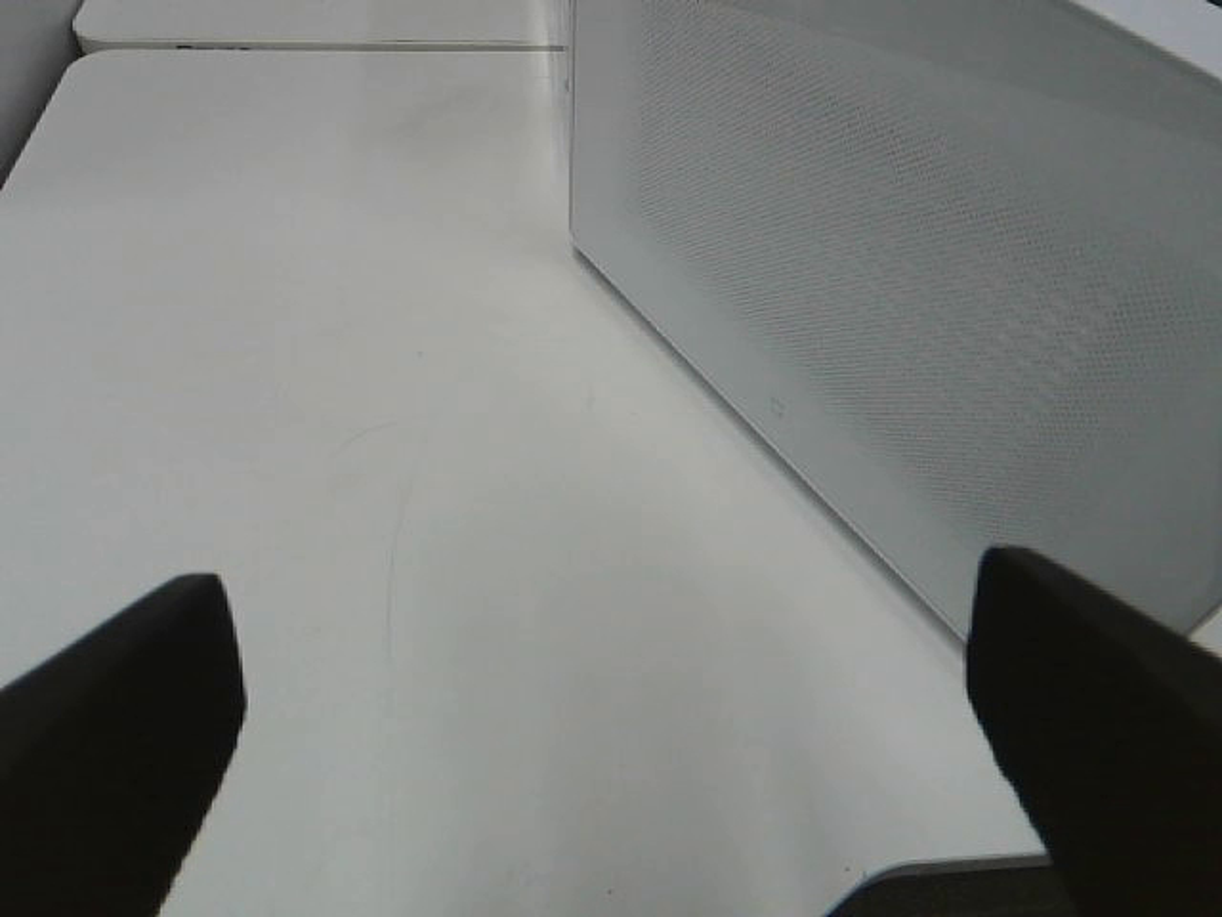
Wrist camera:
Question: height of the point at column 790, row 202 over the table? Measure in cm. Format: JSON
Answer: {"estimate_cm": 13.3}

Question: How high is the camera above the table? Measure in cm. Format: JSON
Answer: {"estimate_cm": 35.4}

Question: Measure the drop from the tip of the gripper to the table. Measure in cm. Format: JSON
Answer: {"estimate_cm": 24.2}

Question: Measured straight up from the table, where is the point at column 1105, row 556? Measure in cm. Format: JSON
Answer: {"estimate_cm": 9.9}

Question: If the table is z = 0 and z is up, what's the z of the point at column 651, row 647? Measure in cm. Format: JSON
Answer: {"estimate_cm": 0.0}

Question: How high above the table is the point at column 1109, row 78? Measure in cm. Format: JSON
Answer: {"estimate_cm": 23.1}

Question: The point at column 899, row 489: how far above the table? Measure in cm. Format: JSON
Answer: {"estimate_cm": 5.0}

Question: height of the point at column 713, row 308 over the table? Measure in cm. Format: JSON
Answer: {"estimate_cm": 5.4}

